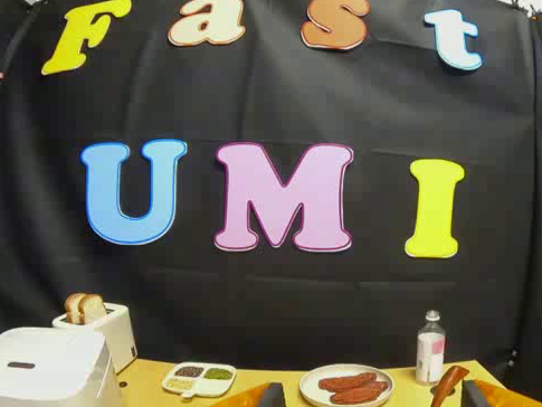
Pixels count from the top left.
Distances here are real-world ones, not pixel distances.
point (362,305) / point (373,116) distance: 59.1 cm.
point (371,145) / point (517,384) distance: 97.5 cm.
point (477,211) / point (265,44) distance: 83.3 cm.
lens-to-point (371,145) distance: 93.5 cm.
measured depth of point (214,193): 94.1 cm.
